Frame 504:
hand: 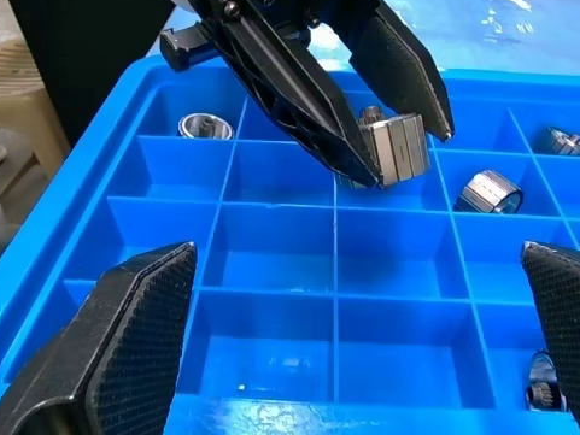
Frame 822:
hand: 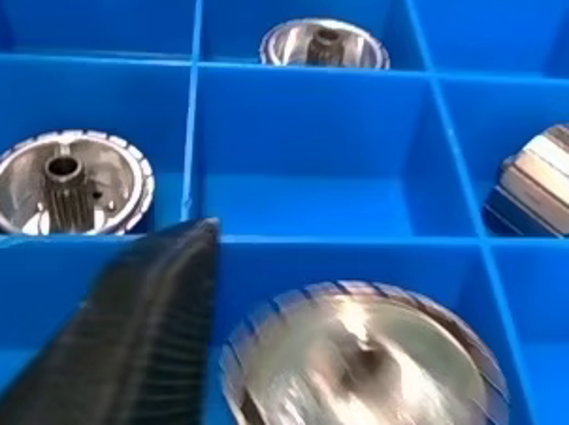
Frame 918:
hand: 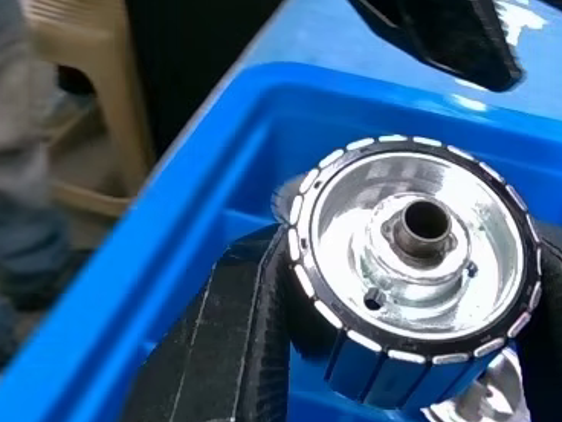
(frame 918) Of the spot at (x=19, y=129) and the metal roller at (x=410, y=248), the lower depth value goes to the metal roller at (x=410, y=248).
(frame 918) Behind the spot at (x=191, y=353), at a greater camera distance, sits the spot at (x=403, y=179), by 0.02 m.
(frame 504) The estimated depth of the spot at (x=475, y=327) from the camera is 0.18 m.
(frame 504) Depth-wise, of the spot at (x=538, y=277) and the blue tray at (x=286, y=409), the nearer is the spot at (x=538, y=277).
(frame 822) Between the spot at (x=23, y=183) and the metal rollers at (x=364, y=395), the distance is 0.09 m.
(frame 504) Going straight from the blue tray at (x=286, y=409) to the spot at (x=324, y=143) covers 0.08 m.
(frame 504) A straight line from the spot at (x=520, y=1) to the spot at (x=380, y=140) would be 0.49 m long.
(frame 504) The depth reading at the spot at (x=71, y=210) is 0.20 m.
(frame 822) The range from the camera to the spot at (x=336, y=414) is 0.10 m.
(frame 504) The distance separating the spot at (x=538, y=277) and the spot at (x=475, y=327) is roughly 0.09 m.
